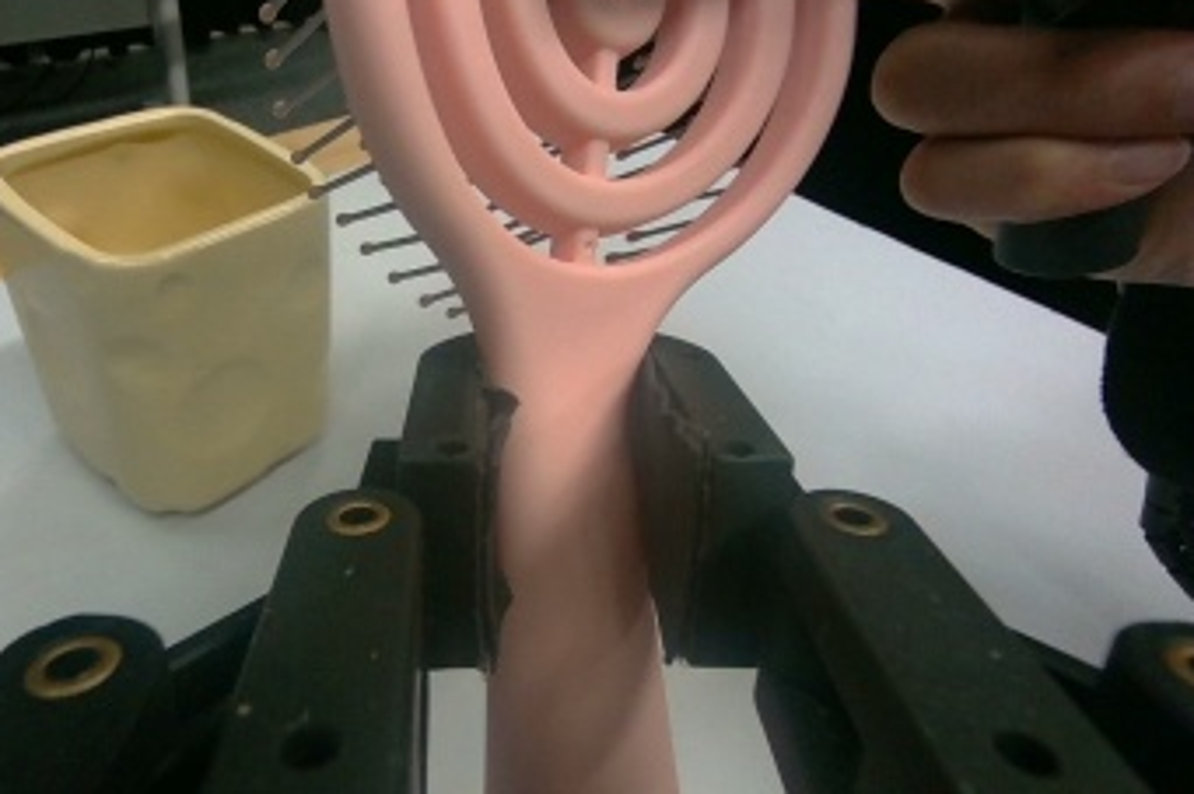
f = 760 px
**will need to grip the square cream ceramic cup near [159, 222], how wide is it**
10.1 centimetres.

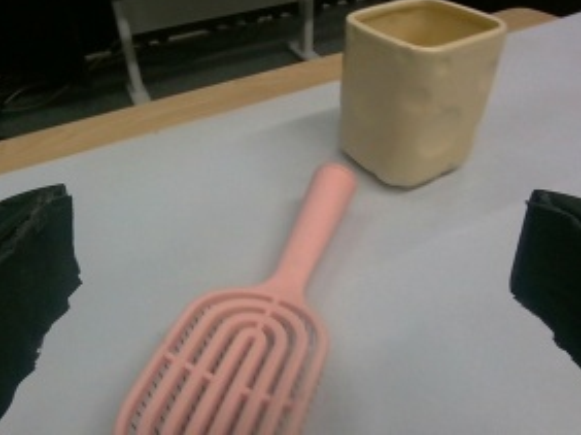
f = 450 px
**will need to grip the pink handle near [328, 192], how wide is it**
2.1 centimetres.

